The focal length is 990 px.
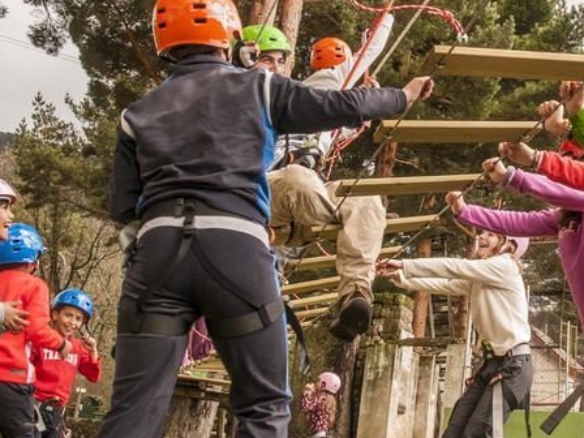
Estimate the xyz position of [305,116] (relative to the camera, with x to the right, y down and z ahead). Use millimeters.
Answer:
(49, -355, 3435)

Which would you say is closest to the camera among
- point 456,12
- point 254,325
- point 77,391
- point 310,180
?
point 254,325

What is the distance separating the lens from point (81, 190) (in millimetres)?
25926

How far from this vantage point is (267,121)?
3.45 metres

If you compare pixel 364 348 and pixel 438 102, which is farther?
pixel 364 348

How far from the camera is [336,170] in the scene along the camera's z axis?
21.1 meters

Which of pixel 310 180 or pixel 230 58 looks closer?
pixel 230 58

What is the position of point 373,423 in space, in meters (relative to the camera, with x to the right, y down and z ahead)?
(2.02, 4.98, 24.50)

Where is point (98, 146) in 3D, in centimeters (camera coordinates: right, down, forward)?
(-429, -164, 2289)

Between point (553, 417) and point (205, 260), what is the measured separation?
8.70ft

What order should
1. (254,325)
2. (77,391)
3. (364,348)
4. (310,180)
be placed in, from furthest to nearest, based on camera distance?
(77,391) → (364,348) → (310,180) → (254,325)

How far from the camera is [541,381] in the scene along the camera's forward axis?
3844 cm

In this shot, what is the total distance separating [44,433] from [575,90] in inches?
196

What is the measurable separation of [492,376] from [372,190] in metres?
1.36

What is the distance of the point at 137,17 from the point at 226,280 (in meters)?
15.5

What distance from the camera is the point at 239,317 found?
10.6 feet

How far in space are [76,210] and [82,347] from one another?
71.0 ft

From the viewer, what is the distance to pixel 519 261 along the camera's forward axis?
21.8 feet

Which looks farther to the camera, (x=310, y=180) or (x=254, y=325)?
(x=310, y=180)

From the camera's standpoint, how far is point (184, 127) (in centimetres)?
339

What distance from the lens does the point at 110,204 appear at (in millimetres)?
3609

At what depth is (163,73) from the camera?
61.7ft

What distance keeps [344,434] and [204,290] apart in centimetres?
2250
